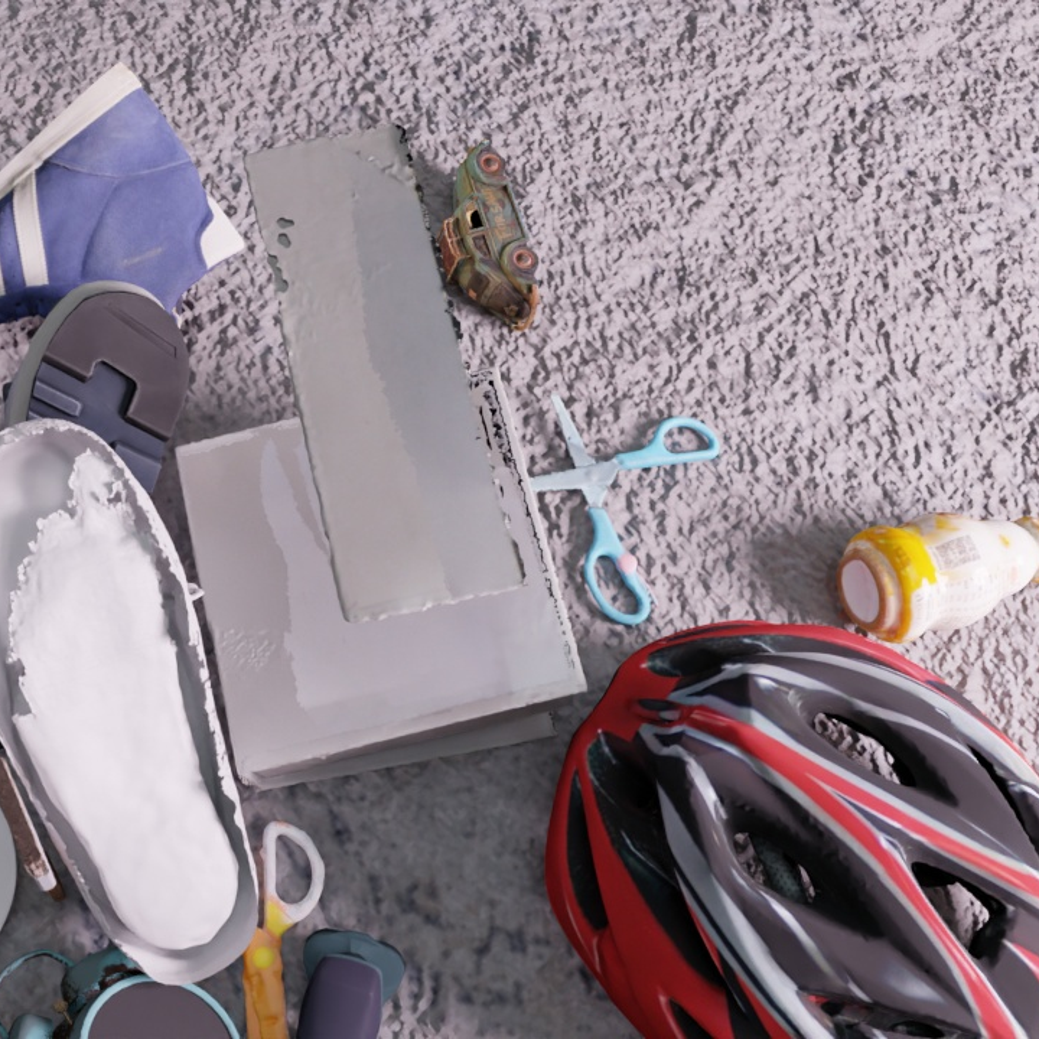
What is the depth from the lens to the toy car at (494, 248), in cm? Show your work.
Opposite edges: (467, 153), (526, 329)
True size across the view ≈ 10.4 cm
Apparent size = √((526 − 467)² + (329 − 153)²) = 186 px
Focal length ≈ 1320 px
Distance = focal length × true size ÷ apparent size = 1320 × 10.4 ÷ 186 = 73.8 cm
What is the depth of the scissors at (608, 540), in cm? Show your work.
Opposite edges: (675, 416), (624, 625)
True size across the view ≈ 11.7 cm
Apparent size = √((675 − 624)² + (625 − 416)²) = 215 px
Distance = focal length × true size ÷ apparent size = 1320 × 11.7 ÷ 215 = 71.8 cm
